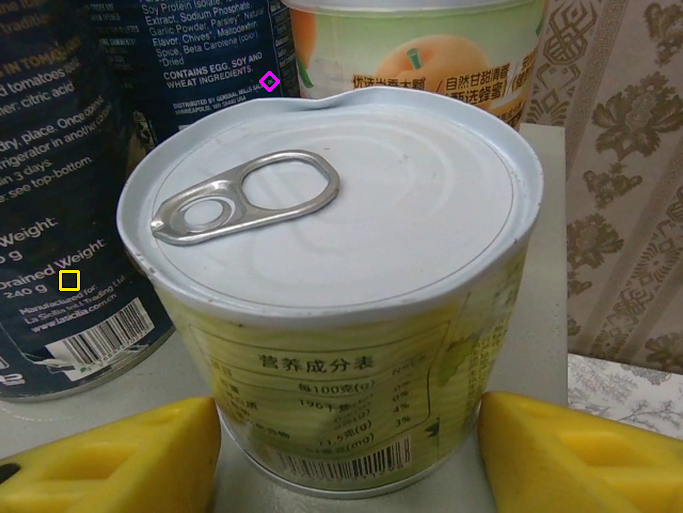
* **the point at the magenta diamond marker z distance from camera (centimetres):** 14.4
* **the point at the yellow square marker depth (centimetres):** 9.5
